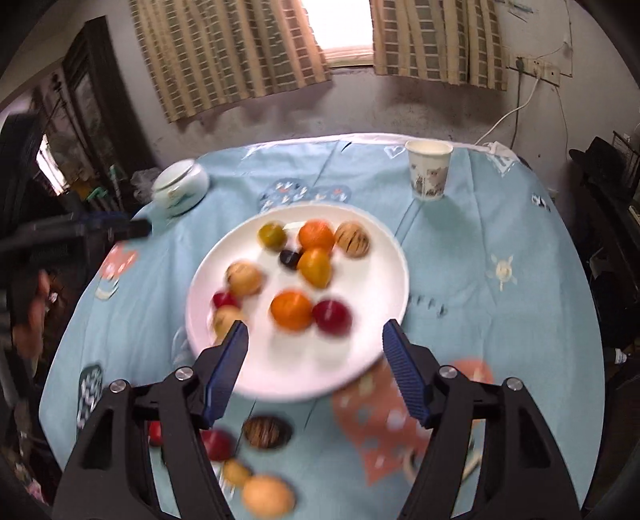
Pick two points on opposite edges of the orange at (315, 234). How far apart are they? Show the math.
Actual span ≈ 4.3 cm
Edges: (298, 234), (334, 234)
Span in pixels = 334 - 298 = 36 px
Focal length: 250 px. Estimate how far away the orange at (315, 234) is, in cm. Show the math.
Distance from the camera = focal length × actual span / span in pixels = 250 × 4.3 / 36 = 29.9 cm
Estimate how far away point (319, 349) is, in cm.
23.0
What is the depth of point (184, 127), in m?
1.095
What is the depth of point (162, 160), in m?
1.305
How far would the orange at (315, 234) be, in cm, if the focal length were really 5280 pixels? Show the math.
Distance from the camera = focal length × actual span / span in pixels = 5280 × 4.3 / 36 = 630.7 cm
